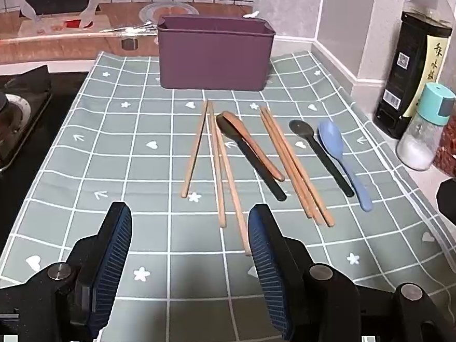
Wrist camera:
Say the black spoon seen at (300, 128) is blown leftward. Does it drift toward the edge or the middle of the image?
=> the middle
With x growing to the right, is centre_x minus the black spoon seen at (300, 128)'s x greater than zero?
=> no
